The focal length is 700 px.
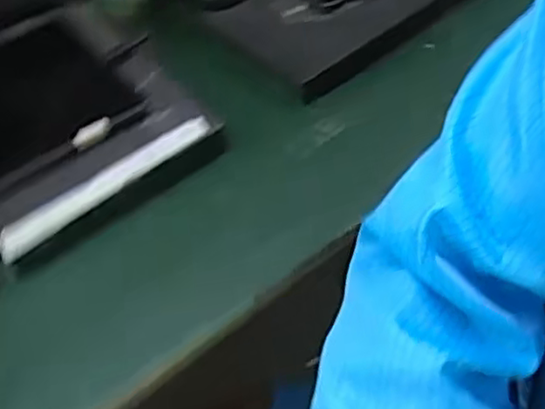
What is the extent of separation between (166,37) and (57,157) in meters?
0.163

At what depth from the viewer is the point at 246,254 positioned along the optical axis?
0.544 m

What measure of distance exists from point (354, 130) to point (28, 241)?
0.860ft

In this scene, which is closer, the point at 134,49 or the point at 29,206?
the point at 29,206

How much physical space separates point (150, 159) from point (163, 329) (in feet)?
0.424

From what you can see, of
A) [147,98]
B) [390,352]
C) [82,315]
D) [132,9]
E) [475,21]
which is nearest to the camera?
[390,352]

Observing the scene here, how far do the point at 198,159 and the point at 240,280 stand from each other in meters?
0.100

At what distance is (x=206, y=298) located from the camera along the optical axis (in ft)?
1.783

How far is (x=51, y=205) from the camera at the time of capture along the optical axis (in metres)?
0.512

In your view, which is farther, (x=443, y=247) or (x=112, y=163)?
(x=112, y=163)

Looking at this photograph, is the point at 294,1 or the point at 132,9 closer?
the point at 294,1

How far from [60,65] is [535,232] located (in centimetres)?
49.3

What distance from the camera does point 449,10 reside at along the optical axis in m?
0.626

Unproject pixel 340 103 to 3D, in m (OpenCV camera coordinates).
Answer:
(0.058, -0.085, 0.583)

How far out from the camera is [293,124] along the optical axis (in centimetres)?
57.0

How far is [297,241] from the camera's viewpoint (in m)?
0.554

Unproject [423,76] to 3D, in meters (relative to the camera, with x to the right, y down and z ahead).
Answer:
(0.132, -0.112, 0.599)

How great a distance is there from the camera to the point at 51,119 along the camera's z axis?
0.720 meters

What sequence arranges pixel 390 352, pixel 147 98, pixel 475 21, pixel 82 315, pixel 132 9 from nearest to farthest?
pixel 390 352 → pixel 82 315 → pixel 147 98 → pixel 475 21 → pixel 132 9

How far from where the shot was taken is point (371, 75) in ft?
1.969

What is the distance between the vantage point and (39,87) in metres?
0.689

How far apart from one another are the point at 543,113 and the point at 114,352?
35.1cm

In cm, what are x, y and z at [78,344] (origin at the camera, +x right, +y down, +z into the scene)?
(-13.9, 10.0, 51.2)
